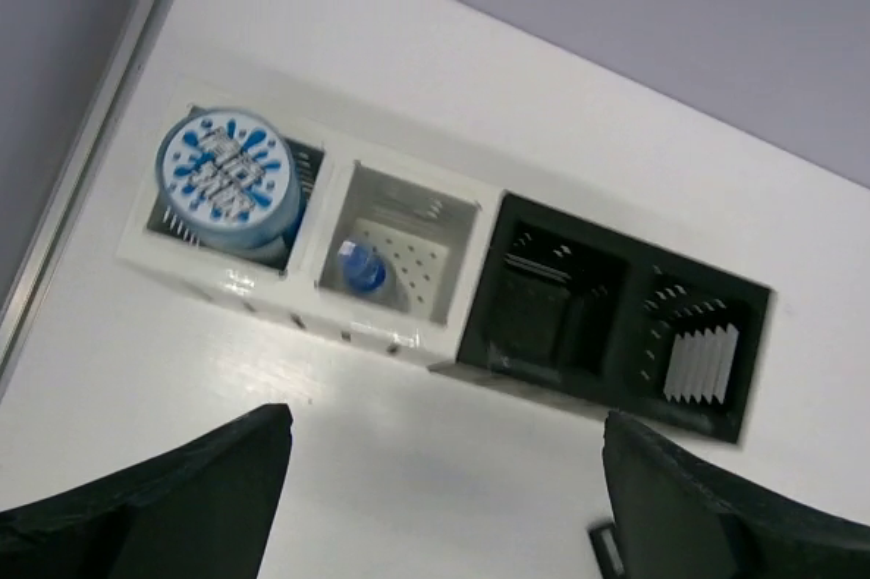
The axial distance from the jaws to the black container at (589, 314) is 19.5cm.
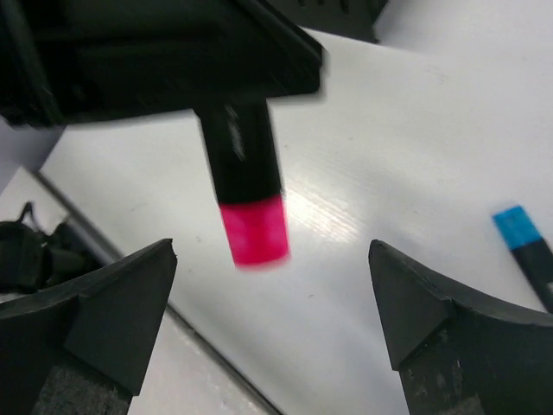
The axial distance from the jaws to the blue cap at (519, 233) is 8.4cm.
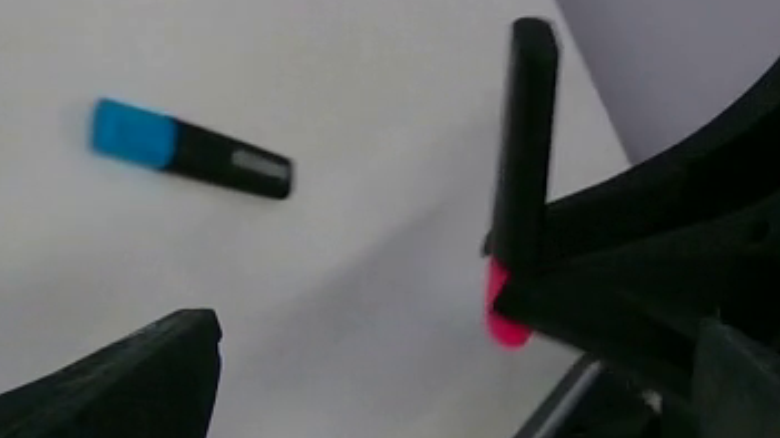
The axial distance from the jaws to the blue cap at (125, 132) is 20.1cm.
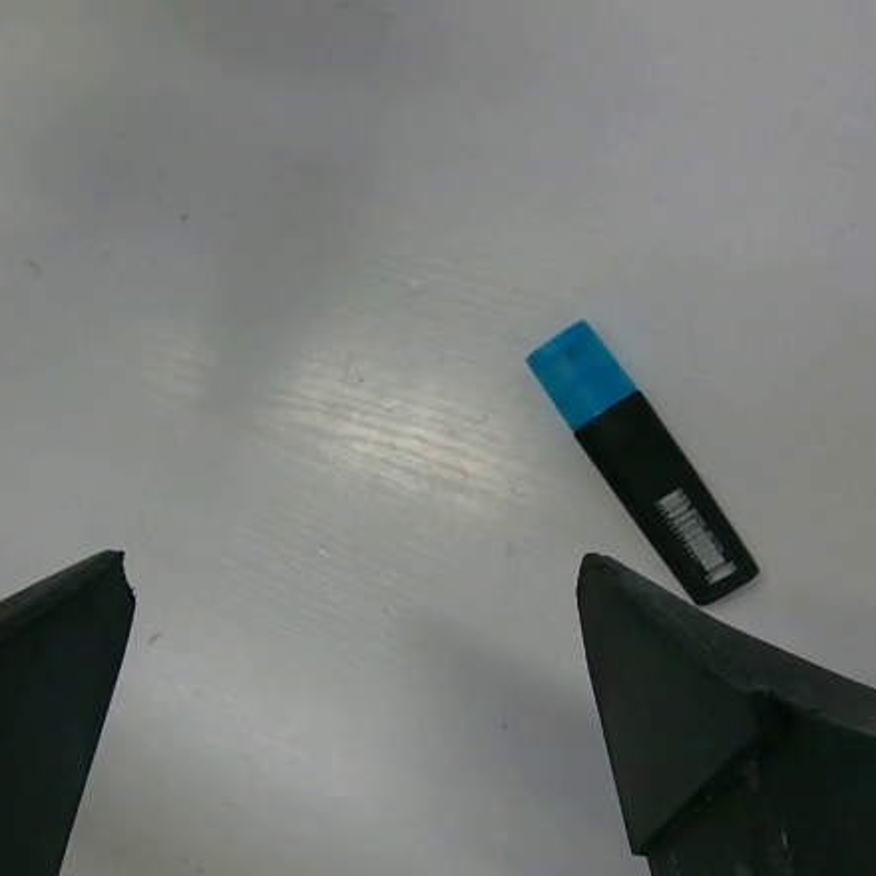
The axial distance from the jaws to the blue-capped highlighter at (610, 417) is 10.5cm.
